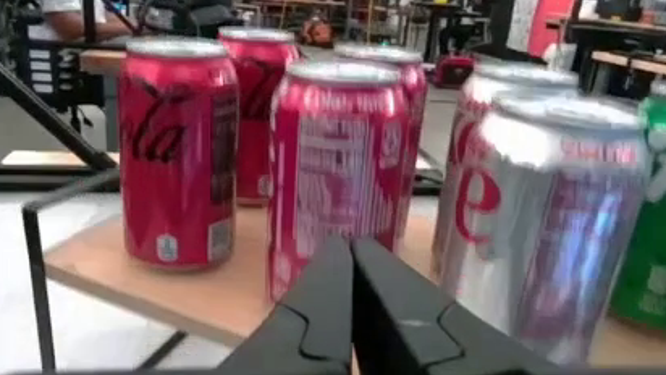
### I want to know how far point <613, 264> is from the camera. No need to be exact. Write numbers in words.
Twenty centimetres

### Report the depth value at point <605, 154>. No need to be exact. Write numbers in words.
Eighteen centimetres

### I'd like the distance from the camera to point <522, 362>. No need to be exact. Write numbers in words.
Six centimetres

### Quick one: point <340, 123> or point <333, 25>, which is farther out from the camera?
Point <333, 25>

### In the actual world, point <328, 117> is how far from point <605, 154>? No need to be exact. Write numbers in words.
Ten centimetres

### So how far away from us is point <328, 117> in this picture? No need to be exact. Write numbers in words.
Twenty-two centimetres

